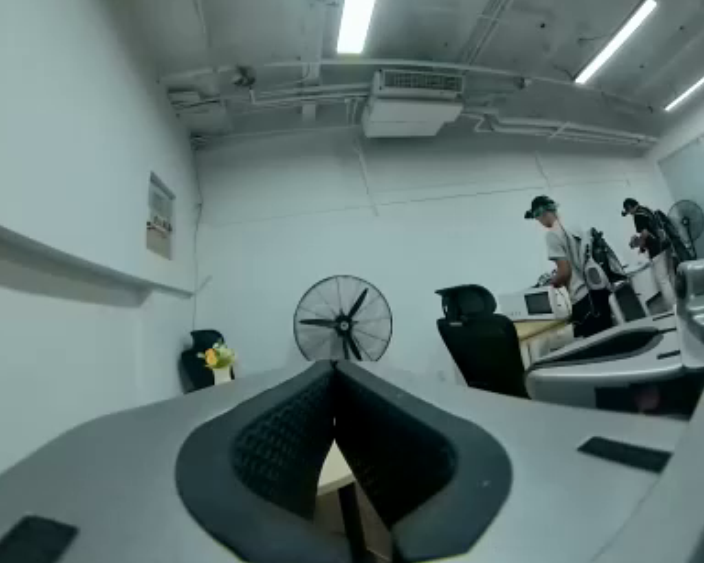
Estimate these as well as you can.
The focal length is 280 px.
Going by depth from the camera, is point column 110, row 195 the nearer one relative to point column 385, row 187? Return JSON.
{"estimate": true}

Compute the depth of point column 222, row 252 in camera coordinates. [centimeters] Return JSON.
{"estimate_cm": 254}

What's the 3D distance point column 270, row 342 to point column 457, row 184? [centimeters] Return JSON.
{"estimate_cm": 275}

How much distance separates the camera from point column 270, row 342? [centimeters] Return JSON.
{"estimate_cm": 252}

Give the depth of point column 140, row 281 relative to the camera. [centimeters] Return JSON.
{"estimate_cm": 149}

